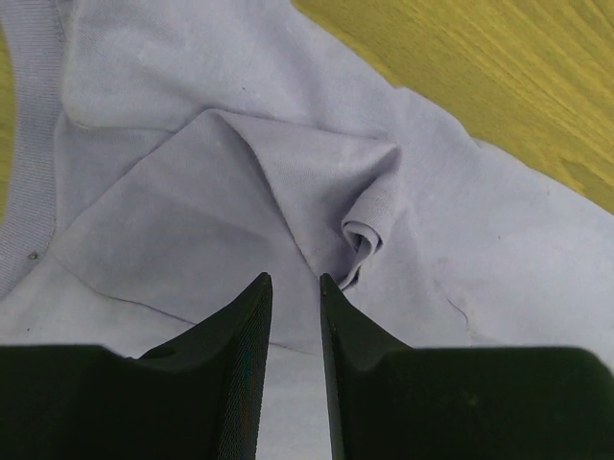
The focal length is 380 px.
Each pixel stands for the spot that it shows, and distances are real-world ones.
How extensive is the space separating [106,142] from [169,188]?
0.029m

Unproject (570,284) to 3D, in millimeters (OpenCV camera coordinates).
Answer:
(179, 34, 255)

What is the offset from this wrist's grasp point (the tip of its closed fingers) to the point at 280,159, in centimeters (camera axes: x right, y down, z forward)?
(-0.6, -5.0, 0.8)

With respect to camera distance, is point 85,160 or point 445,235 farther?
point 445,235

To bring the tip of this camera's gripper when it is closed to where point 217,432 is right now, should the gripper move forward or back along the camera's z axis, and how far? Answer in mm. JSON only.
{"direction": "back", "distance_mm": 84}

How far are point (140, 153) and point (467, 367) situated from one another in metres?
0.154

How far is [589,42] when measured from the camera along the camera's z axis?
213 mm

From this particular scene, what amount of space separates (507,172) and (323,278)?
0.137 meters

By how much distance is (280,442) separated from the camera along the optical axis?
0.208 m

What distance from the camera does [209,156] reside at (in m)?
0.162

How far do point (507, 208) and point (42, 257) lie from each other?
9.22 inches

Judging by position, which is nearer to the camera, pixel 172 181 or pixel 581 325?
pixel 172 181

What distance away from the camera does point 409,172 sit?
0.191 metres

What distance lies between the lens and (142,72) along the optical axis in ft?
0.477

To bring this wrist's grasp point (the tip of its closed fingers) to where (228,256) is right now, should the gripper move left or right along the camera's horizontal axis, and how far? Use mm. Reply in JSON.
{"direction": "left", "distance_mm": 31}

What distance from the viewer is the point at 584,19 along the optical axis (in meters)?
0.208

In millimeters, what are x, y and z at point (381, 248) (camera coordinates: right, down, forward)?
(34, 7, 176)

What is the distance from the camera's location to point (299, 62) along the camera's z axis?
163 millimetres

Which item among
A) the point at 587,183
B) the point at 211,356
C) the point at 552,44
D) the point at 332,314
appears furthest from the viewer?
the point at 587,183

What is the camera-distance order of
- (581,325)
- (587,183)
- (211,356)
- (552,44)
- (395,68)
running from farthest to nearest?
(581,325), (587,183), (552,44), (395,68), (211,356)

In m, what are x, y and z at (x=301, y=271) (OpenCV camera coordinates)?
(-0.004, 0.019, 0.189)

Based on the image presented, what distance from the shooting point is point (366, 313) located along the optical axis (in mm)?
199

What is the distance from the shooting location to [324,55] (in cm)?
16.5

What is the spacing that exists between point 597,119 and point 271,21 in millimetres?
208

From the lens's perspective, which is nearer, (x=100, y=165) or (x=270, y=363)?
(x=100, y=165)

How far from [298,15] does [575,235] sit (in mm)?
219

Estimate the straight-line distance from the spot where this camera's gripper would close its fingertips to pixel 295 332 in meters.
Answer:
0.056
